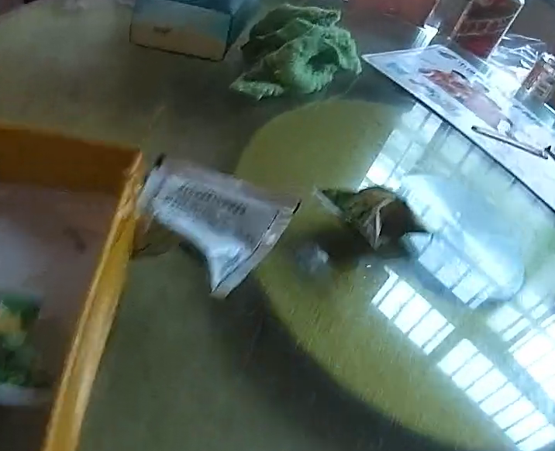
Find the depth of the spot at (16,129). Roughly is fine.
21 cm
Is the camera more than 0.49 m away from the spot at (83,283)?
no
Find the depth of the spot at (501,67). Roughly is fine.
70 cm
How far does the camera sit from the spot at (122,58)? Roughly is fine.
37 cm
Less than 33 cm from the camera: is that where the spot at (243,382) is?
yes
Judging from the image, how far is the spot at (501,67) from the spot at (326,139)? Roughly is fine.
51 cm
